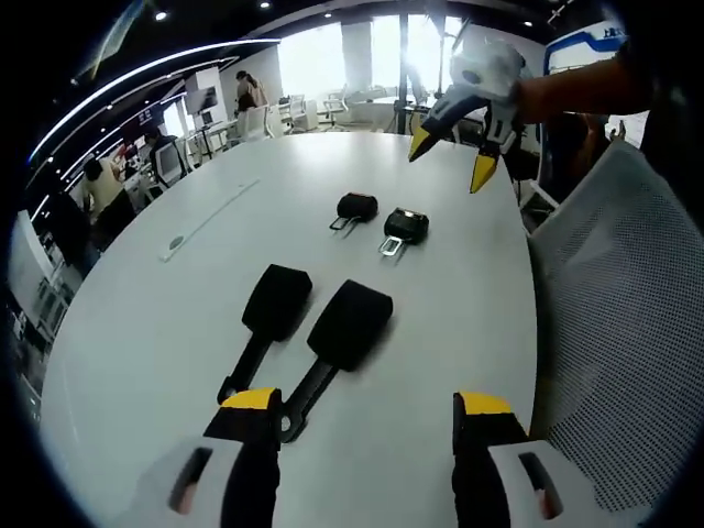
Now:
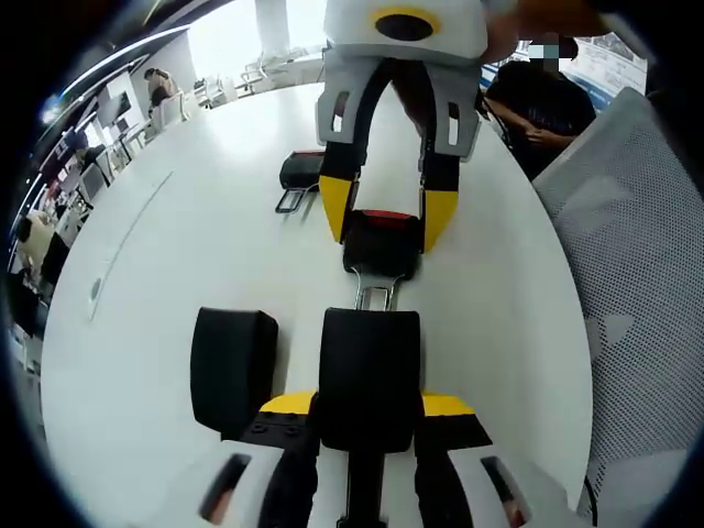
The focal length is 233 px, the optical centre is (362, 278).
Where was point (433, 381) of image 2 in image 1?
[392, 341]
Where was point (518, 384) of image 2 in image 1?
[455, 367]
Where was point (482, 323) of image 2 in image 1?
[438, 319]
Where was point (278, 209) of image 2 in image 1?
[331, 227]
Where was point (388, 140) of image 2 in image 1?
[421, 194]
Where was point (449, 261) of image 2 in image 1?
[429, 278]
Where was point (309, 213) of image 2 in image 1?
[350, 233]
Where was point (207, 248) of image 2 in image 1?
[278, 238]
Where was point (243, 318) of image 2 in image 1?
[294, 273]
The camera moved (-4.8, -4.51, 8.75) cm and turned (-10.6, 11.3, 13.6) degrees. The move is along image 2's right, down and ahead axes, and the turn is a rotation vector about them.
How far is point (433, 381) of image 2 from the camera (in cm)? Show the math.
Same point in image 1: (392, 341)
Lens distortion: too large to triangulate
Depth ≈ 12.3 cm
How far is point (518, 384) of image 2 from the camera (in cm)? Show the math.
Same point in image 1: (455, 367)
Lens distortion: too large to triangulate
Depth ≈ 11.7 cm
